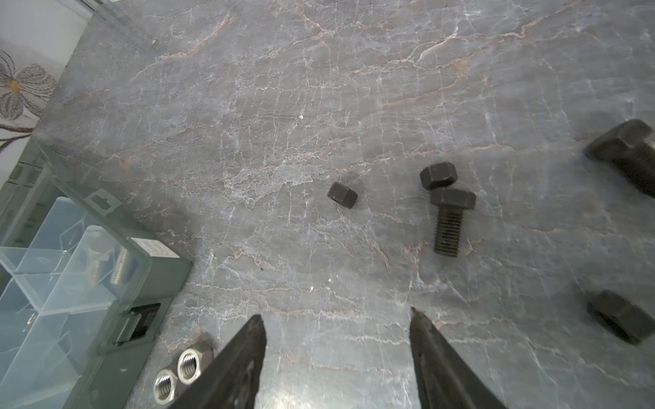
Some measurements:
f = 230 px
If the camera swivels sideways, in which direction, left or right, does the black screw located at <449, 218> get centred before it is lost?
right
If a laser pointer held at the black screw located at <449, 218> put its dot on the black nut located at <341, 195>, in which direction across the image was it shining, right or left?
left
